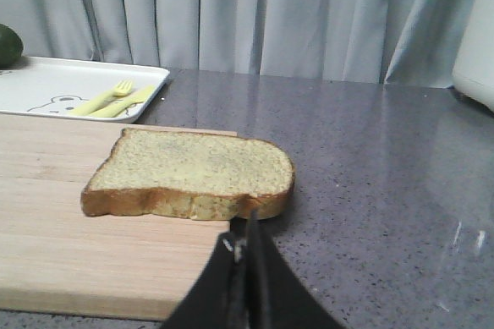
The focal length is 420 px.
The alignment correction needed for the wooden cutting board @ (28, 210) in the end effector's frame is 13.9 cm left and 6.2 cm down.
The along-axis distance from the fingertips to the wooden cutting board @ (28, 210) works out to 14.1 cm.
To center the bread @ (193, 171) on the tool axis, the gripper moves 3.6 cm left and 5.0 cm down.
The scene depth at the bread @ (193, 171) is 30.1 cm.
